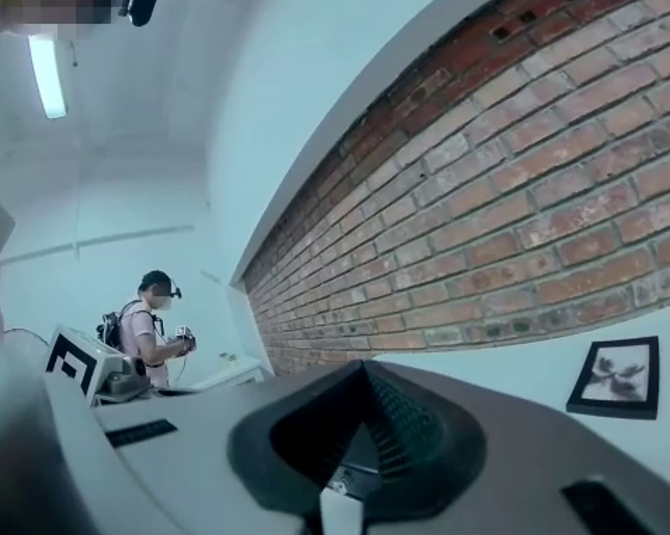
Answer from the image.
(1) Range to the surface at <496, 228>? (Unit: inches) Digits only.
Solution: 13.5
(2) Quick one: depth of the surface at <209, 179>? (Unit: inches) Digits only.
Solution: 80.6
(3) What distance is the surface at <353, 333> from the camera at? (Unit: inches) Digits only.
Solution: 30.9
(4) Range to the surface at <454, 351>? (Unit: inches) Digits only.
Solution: 18.1
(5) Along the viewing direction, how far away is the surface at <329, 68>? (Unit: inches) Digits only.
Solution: 17.0
